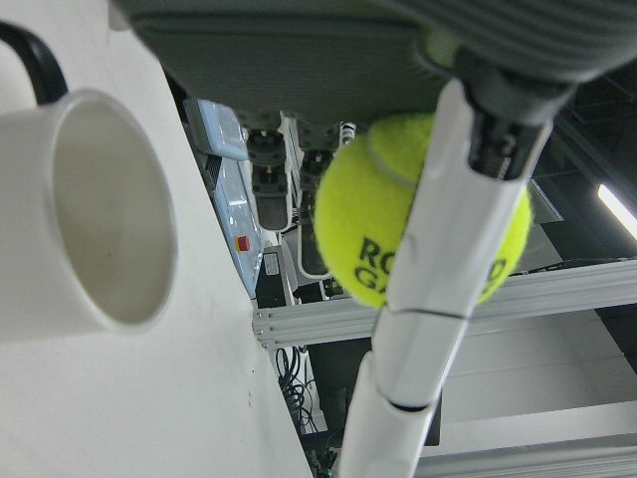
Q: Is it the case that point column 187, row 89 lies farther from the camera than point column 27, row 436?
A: no
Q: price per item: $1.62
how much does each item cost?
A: each item costs $1.62.
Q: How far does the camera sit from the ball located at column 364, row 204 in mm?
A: About 101 mm from the camera.
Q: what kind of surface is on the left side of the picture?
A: it's a plain white tabletop.
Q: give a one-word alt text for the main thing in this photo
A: gripper
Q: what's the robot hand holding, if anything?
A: it's holding a yellow-green tennis ball.
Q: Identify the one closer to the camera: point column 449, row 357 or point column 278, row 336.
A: Going with point column 449, row 357.
